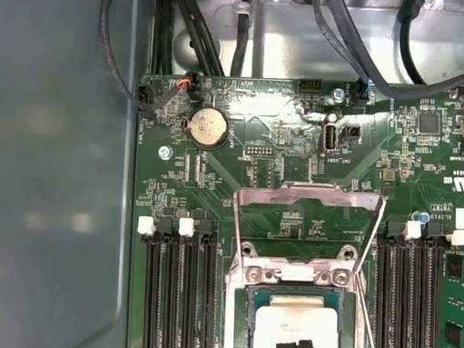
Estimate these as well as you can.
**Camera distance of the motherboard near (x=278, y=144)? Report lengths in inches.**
The camera is 7.8 inches from the motherboard near (x=278, y=144).

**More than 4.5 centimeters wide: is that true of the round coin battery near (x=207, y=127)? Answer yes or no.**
No.

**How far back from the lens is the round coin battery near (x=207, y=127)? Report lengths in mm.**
193 millimeters, roughly.

